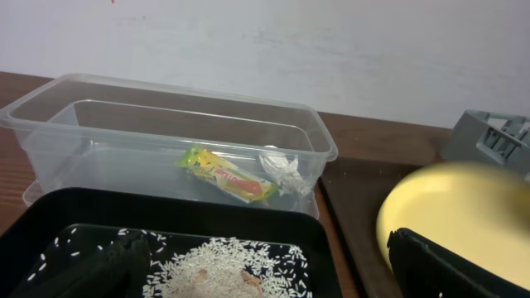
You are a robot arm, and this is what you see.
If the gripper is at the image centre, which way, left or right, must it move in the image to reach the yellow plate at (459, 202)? right
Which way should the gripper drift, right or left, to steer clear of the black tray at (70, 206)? right
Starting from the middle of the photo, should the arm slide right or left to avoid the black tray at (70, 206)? right
